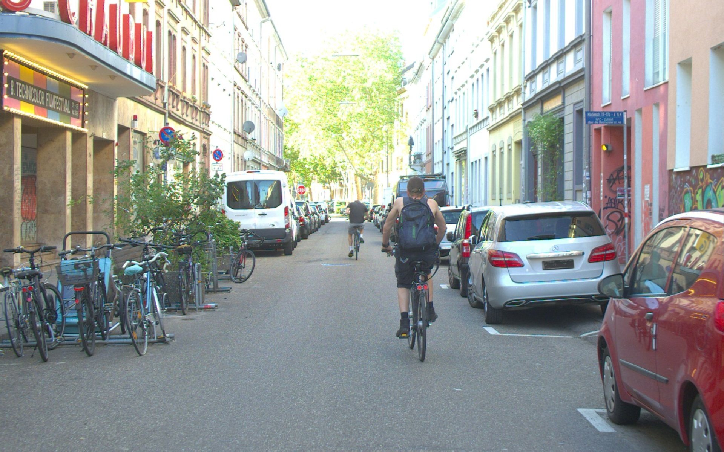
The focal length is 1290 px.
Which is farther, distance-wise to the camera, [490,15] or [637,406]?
[490,15]

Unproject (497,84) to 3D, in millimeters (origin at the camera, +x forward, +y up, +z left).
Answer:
(54750, 5791, -5850)

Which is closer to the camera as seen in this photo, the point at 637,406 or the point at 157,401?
the point at 637,406

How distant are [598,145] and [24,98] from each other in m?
13.6

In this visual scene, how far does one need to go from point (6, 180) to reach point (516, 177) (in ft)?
94.2

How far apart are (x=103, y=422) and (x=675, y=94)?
1651 centimetres

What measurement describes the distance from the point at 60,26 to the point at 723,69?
35.7 feet

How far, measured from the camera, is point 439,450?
26.7 feet

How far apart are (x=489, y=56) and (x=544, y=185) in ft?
59.1

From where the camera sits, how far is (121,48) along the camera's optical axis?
26.9 m

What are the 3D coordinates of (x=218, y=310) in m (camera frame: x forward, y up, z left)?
(18.53, -1.27, 2.03)

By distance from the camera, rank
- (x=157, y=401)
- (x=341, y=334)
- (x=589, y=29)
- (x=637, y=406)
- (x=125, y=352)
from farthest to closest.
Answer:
(x=589, y=29)
(x=341, y=334)
(x=125, y=352)
(x=157, y=401)
(x=637, y=406)

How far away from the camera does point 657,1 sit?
2481 cm

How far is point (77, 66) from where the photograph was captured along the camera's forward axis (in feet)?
84.5

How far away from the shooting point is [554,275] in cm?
1624

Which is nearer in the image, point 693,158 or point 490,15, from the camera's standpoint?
point 693,158

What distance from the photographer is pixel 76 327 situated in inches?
552

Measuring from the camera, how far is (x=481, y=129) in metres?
61.7

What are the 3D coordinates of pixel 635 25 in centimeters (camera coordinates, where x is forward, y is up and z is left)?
(2693, 406, -576)

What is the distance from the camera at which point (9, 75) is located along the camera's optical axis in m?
22.4

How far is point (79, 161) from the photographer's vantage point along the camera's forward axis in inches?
1093

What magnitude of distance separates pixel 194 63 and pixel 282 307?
30536 millimetres

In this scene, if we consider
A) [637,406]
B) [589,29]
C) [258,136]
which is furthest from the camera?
[258,136]
